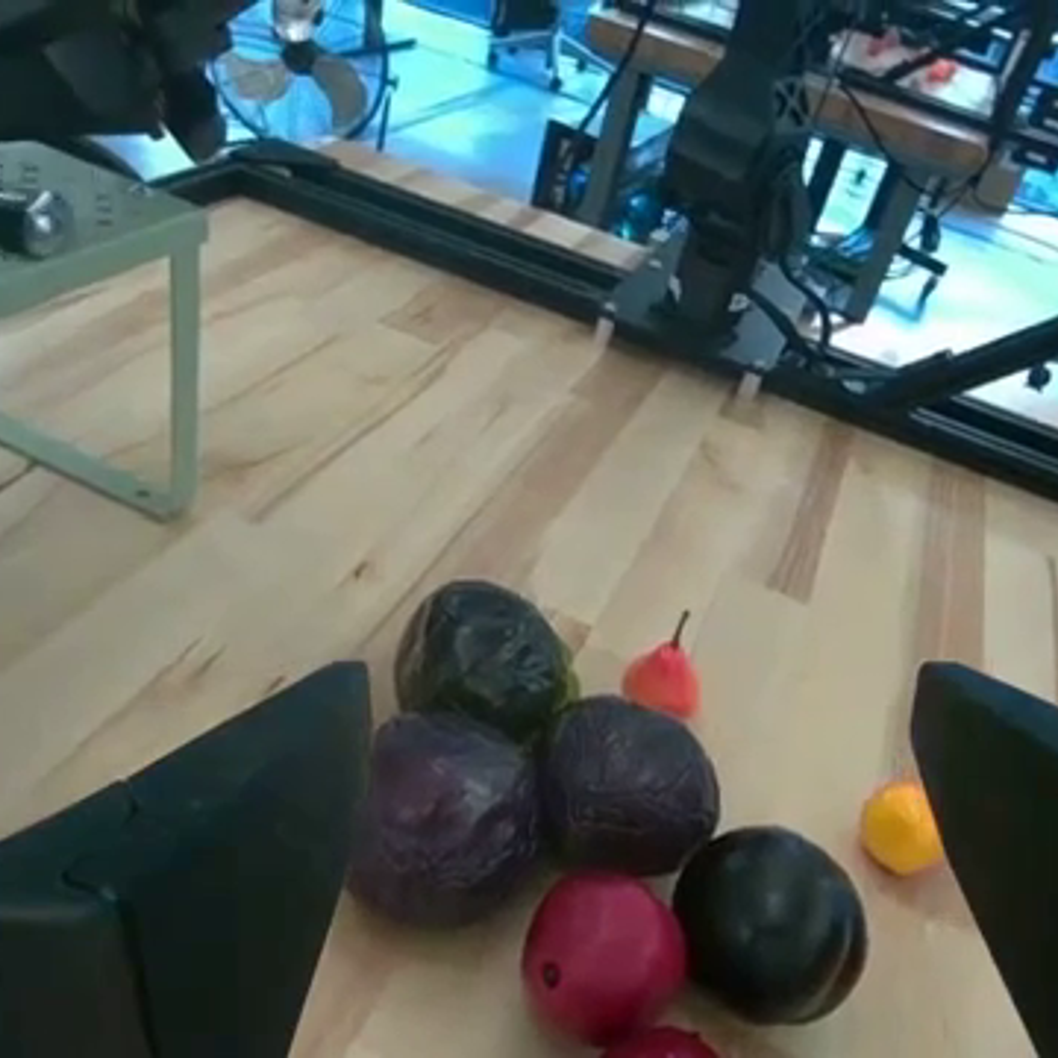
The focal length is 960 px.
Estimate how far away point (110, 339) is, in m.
0.53
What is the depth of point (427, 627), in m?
0.34
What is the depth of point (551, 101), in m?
4.32
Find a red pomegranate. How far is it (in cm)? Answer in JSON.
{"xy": [603, 953], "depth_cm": 26.1}
